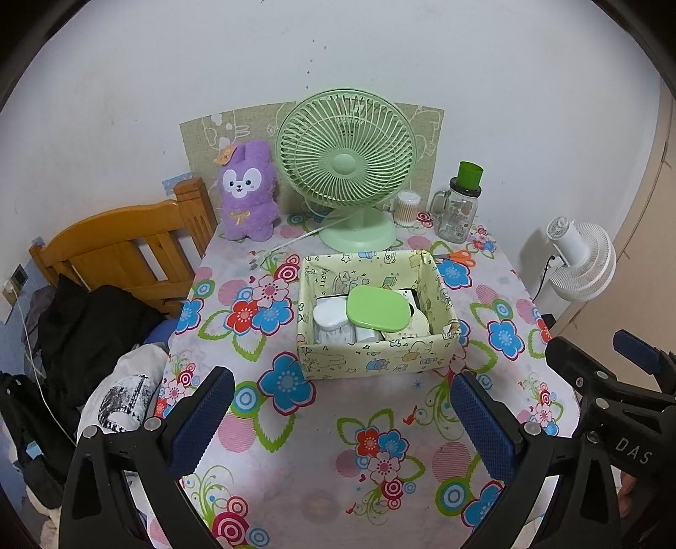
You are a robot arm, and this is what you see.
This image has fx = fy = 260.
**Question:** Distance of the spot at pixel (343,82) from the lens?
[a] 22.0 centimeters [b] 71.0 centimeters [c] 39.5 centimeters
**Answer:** [c] 39.5 centimeters

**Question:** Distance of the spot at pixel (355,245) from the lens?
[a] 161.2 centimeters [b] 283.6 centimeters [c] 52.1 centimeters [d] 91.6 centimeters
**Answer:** [c] 52.1 centimeters

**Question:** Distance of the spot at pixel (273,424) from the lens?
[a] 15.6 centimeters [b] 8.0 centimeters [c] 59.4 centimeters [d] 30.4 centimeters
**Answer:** [d] 30.4 centimeters

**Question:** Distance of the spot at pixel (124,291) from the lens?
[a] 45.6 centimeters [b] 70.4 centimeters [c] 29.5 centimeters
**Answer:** [b] 70.4 centimeters

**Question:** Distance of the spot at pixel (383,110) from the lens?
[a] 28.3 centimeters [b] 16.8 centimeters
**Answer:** [a] 28.3 centimeters

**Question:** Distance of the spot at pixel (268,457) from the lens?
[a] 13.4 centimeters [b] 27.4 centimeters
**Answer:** [b] 27.4 centimeters

